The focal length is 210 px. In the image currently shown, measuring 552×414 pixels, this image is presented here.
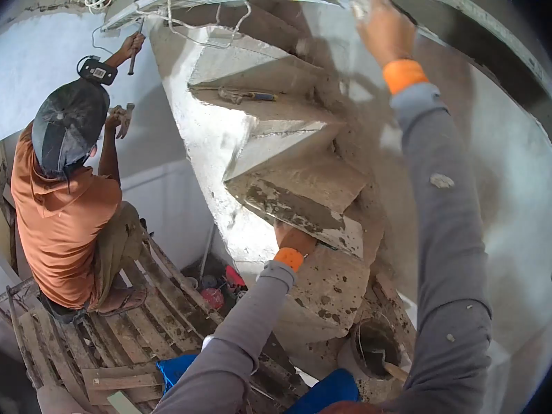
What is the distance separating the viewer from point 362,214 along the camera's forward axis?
43.66 inches

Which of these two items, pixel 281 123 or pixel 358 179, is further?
pixel 358 179

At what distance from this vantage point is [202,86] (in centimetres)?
52.4

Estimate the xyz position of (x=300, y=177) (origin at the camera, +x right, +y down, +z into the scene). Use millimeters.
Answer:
(90, -108, 774)

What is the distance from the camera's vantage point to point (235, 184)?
572 mm

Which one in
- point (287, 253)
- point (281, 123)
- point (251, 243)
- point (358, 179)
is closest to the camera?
point (287, 253)

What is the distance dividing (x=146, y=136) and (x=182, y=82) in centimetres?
107.8

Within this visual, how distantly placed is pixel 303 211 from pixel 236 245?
0.812 feet

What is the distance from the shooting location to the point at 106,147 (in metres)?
0.595

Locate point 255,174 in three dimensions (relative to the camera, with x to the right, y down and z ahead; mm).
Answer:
(-64, -101, 659)

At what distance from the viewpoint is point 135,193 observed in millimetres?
1597

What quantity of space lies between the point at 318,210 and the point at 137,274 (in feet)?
2.831

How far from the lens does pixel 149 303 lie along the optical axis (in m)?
0.726

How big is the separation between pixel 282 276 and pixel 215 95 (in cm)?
53.7

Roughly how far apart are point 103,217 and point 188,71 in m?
0.466

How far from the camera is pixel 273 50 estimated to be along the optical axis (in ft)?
1.926

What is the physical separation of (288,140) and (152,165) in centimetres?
135.2

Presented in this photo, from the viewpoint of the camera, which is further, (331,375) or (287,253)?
(331,375)

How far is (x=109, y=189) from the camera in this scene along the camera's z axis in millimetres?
427

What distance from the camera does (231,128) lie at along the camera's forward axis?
18.41 inches

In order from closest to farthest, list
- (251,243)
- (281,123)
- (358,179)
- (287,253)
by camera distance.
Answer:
(287,253), (281,123), (251,243), (358,179)

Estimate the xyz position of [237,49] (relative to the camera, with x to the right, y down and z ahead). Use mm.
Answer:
(-105, -472, 495)
